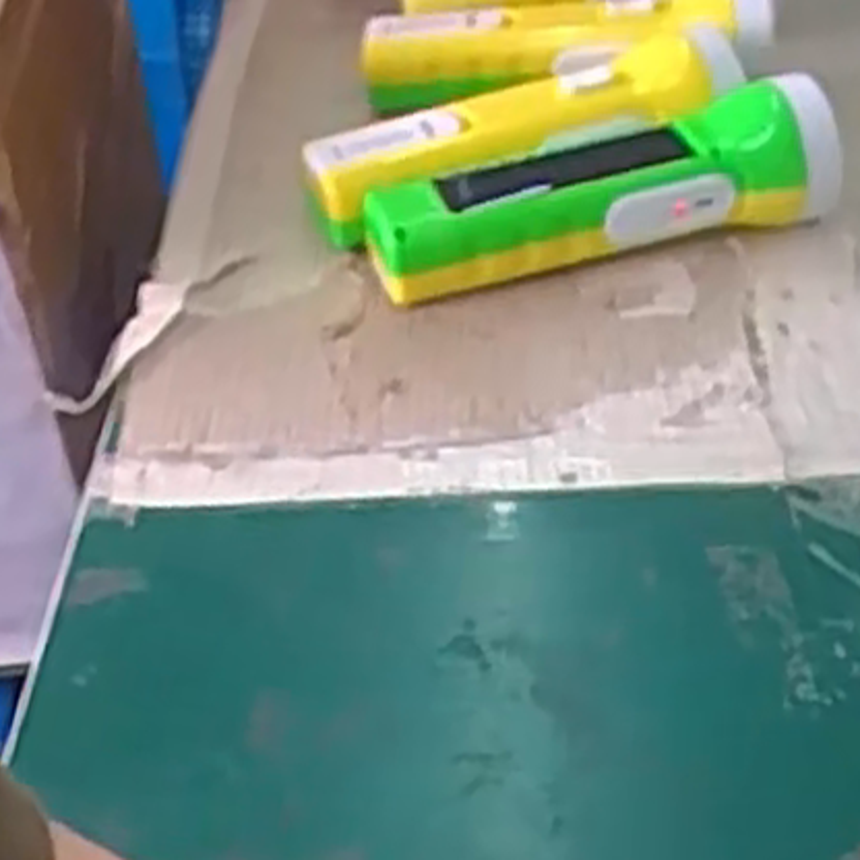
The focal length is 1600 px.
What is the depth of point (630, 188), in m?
0.55
